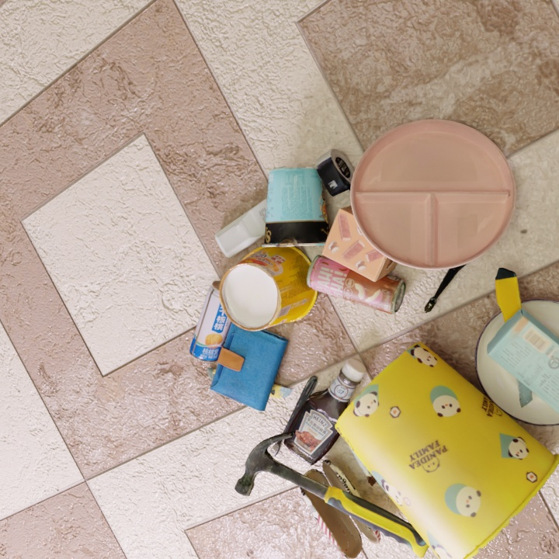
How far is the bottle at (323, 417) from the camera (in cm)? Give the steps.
Edge pixels: (355, 357), (306, 461)
Physical span ≈ 19.0 cm
Span in the image = √((355 - 306)² + (461 - 357)²) = 115 px
Focal length ≈ 710 px
Distance from the camera = focal length · physical span / span in the image = 710 · 19.0 / 115 = 117.3 cm
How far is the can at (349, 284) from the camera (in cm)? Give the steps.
Edge pixels: (308, 271), (403, 299)
Physical span ≈ 15.4 cm
Span in the image = √((403 - 308)² + (299 - 271)²) = 99 px
Distance from the camera = focal length · physical span / span in the image = 710 · 15.4 / 99 = 110.4 cm
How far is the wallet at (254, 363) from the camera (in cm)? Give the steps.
Edge pixels: (267, 331), (241, 403)
Physical span ≈ 13.1 cm
Span in the image = √((267 - 241)² + (403 - 331)²) = 77 px
Distance from the camera = focal length · physical span / span in the image = 710 · 13.1 / 77 = 120.8 cm
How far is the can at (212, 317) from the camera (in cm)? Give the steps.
Edge pixels: (217, 282), (192, 355)
Physical span ≈ 13.1 cm
Span in the image = √((217 - 192)² + (355 - 282)²) = 77 px
Distance from the camera = focal length · physical span / span in the image = 710 · 13.1 / 77 = 120.8 cm
